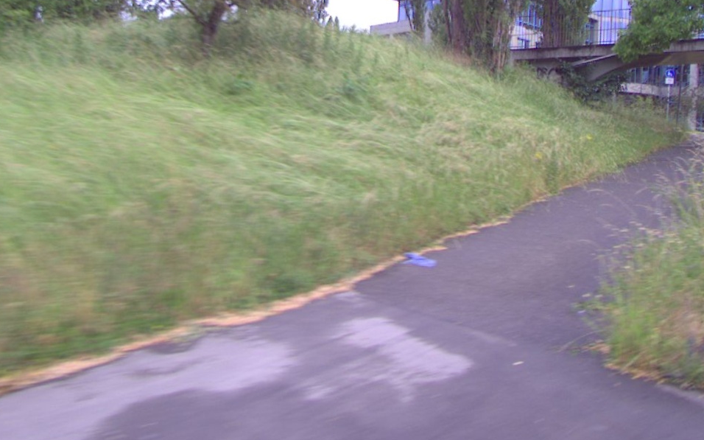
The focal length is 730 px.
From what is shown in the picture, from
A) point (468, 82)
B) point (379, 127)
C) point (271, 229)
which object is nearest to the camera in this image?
point (271, 229)

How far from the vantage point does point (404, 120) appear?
1243 centimetres

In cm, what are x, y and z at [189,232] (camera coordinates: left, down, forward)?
(127, 9, 573)

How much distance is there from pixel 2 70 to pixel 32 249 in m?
7.58

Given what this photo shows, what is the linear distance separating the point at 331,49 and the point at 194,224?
33.4ft

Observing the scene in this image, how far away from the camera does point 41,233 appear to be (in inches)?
200

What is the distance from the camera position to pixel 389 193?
342 inches

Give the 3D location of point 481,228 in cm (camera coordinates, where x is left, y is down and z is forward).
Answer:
(-161, 9, 928)

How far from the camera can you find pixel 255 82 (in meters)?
11.4

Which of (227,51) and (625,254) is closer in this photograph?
(625,254)

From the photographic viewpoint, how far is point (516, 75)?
76.9 ft

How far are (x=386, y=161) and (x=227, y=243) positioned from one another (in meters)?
3.96

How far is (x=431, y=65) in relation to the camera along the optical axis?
1901 cm

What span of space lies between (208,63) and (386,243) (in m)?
6.90

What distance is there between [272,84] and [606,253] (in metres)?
6.90

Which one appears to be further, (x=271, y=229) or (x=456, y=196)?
(x=456, y=196)

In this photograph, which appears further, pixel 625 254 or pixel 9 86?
pixel 9 86

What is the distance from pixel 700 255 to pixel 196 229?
3.85 meters

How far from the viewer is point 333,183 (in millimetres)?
8367

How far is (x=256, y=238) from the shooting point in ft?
20.0

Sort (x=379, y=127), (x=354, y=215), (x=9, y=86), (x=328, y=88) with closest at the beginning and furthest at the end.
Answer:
(x=354, y=215), (x=9, y=86), (x=379, y=127), (x=328, y=88)

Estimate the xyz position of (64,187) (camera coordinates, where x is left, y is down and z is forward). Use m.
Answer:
(2.42, -0.26, 6.06)

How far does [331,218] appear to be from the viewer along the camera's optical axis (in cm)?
706
